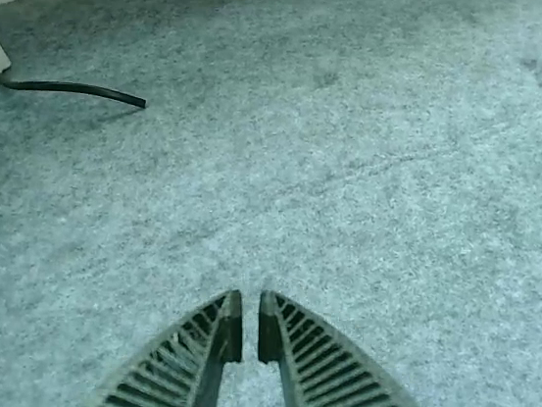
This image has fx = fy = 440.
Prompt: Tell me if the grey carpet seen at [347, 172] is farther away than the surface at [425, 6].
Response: no

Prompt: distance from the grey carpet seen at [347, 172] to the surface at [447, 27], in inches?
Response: about 6.1 inches

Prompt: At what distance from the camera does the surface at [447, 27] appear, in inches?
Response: about 12.4 inches

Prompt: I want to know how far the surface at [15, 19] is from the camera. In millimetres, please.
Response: about 365 millimetres

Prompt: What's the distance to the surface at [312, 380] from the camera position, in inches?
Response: about 3.6 inches

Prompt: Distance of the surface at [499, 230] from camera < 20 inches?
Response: yes

